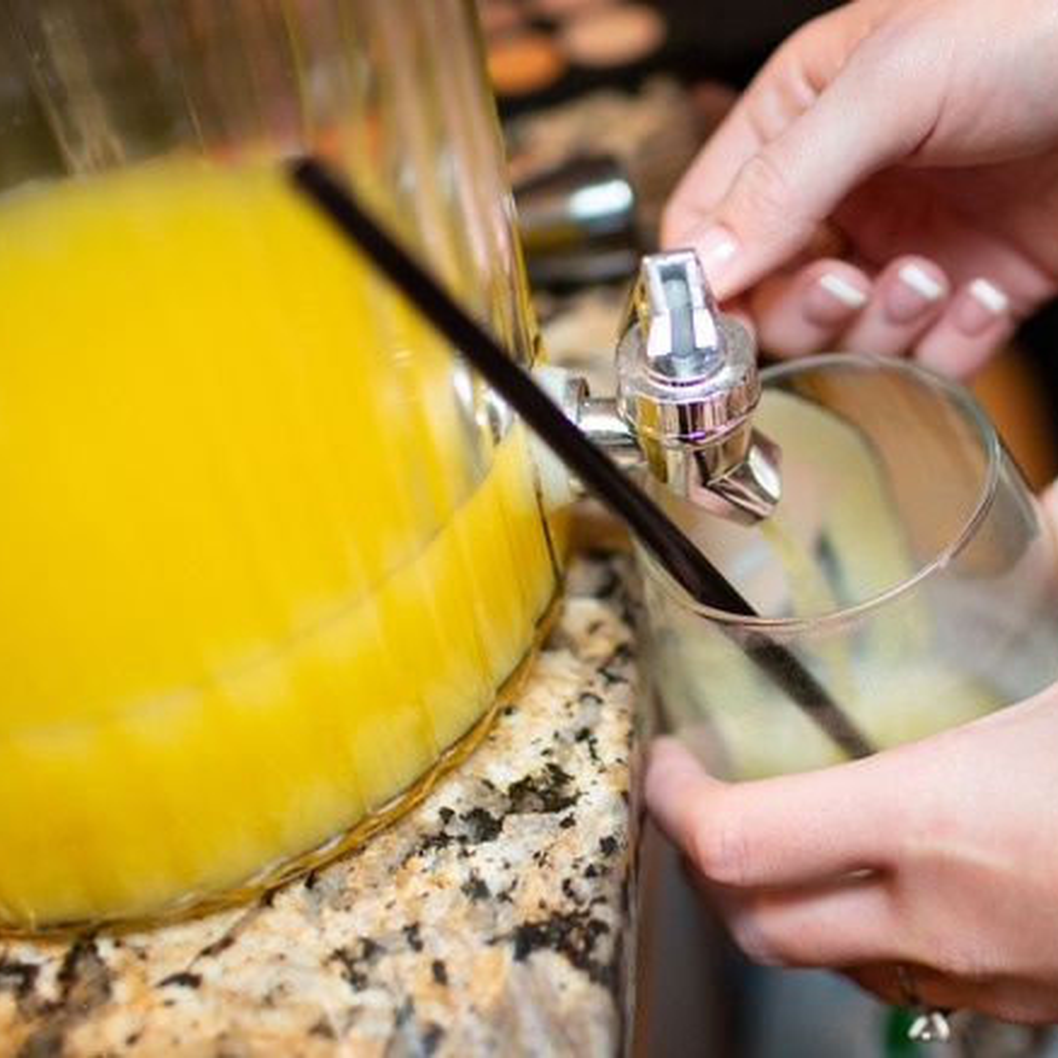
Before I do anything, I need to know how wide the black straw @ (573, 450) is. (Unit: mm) 6 millimeters.
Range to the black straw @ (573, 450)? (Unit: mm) 363 millimeters.
